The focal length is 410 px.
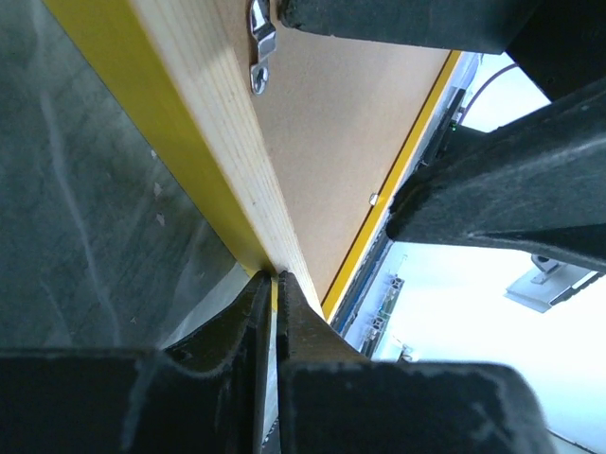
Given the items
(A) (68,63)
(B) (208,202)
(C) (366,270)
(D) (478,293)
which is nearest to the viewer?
(A) (68,63)

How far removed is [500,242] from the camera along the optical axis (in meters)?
0.069

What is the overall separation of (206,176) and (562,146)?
0.069m

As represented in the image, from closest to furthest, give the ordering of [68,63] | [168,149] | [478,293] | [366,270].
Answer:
[68,63] → [168,149] → [366,270] → [478,293]

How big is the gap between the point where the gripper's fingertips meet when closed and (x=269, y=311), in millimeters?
45

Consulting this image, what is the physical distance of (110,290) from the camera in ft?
0.314

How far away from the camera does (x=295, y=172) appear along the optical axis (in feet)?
0.546

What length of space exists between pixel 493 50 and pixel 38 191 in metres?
0.127

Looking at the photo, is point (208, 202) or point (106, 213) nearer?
point (106, 213)

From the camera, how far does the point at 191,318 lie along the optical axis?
5.45 inches

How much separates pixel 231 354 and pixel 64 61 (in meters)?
0.057

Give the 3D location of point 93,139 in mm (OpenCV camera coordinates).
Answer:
(-40, -16, 75)

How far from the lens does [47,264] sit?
0.251 feet

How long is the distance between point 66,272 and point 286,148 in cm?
9.0

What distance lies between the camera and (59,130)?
68 mm

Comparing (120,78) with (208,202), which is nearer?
(120,78)

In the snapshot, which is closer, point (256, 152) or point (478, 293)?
point (256, 152)

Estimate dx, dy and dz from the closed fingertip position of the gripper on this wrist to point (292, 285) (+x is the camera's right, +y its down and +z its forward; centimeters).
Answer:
(0.7, -0.1, -2.6)

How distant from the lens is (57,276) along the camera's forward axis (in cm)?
8.0

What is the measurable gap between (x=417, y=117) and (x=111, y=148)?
29.7 centimetres

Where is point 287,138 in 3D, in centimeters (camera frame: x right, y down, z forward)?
(-0.6, -3.2, 14.8)

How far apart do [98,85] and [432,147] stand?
548 mm

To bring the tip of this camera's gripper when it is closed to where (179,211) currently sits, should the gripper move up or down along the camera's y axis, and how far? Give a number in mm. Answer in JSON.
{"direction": "up", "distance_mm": 23}

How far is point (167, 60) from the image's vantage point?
0.064 metres

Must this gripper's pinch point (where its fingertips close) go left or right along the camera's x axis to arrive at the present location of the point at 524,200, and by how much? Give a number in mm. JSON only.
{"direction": "right", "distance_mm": 43}

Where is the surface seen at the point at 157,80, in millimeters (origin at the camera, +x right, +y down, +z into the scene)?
(-24, -25, 68)

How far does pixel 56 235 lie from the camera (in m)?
0.076
